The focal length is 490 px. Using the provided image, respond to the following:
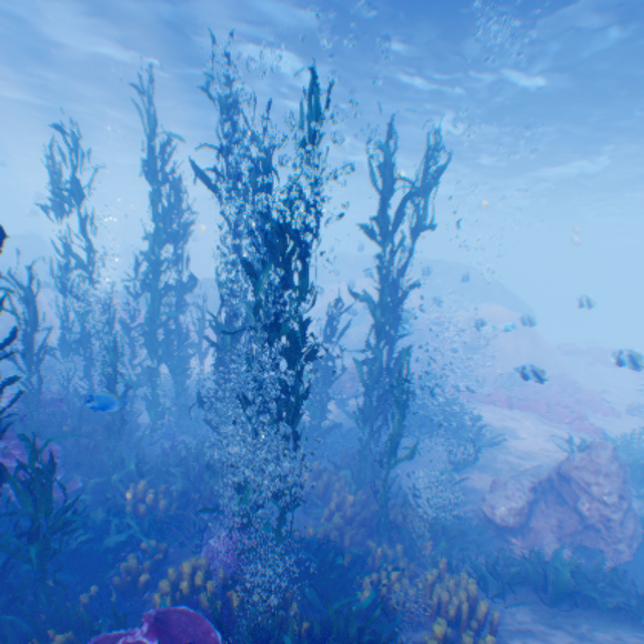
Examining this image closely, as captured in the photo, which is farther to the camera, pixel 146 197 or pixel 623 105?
pixel 146 197

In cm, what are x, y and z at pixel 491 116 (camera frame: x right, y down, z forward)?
(747, -913, 2486)

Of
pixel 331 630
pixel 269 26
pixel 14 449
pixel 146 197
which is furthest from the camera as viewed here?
pixel 146 197

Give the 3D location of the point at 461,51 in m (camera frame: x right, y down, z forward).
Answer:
(4.44, -8.75, 18.19)

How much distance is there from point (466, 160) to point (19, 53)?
25.6 m

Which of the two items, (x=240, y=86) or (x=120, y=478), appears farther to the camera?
(x=240, y=86)

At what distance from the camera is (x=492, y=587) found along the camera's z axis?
8.85 meters

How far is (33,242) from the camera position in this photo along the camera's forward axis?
33.4 m

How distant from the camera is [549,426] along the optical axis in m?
18.9

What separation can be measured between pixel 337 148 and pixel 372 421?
84.0 ft

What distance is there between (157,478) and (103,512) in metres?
1.87

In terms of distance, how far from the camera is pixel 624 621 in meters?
8.11

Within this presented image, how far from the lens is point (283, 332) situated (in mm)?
6041

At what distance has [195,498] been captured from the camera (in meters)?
9.40

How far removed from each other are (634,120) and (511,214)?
35955 mm

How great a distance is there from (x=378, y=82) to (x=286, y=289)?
17.8 meters

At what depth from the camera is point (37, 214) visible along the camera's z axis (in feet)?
95.6

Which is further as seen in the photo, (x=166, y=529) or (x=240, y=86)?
(x=240, y=86)

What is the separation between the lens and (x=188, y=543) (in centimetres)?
862

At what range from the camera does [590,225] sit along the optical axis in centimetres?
6438

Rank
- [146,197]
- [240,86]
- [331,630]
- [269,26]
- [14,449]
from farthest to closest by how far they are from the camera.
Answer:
1. [146,197]
2. [240,86]
3. [269,26]
4. [14,449]
5. [331,630]

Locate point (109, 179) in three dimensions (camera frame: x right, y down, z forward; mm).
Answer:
(-23382, -15278, 53537)

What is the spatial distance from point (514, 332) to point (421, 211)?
741 inches
